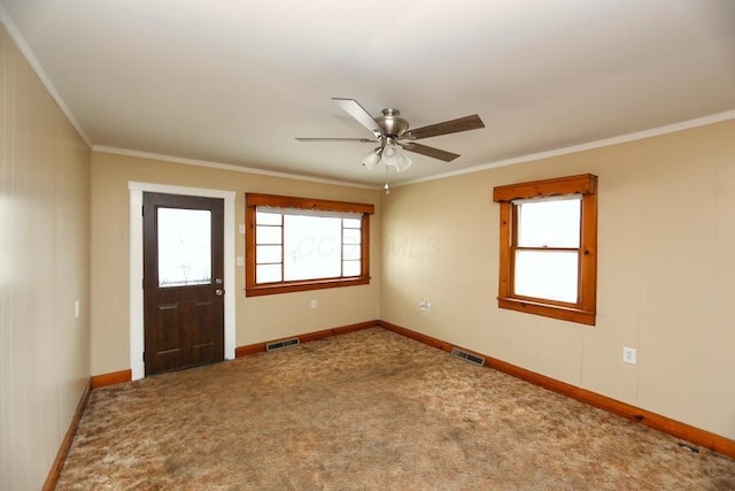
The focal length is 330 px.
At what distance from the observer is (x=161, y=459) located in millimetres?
2266

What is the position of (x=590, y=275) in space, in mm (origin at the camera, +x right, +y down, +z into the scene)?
(2106, 281, 3121)

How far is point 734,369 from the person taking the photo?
7.79ft

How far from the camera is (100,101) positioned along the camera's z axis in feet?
7.45

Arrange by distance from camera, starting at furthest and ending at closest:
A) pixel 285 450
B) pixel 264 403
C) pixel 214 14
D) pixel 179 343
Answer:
pixel 179 343 → pixel 264 403 → pixel 285 450 → pixel 214 14

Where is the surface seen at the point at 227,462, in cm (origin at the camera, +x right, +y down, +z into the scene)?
(-94, 147, 224)

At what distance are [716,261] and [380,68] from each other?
2823 mm

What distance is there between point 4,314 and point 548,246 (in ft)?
13.3

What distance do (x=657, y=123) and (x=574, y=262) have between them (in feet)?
4.49

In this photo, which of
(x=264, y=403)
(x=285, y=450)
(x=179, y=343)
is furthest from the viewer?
(x=179, y=343)

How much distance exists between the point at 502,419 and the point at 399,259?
2.89 m

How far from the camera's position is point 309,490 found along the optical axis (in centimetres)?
201

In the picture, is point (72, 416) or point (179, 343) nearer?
point (72, 416)

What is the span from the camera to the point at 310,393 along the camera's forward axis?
128 inches

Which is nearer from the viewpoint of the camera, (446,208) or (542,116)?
(542,116)

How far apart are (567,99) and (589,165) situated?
1254 mm

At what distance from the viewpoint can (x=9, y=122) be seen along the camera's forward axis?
1411 millimetres

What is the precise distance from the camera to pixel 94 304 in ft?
11.0

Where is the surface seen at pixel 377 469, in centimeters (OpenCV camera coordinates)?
(6, 148, 219)

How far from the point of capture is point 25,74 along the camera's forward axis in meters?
1.61

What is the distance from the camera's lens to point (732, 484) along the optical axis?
2.08 meters

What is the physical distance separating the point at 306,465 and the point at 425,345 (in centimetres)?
281

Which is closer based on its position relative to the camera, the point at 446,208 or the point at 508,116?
the point at 508,116
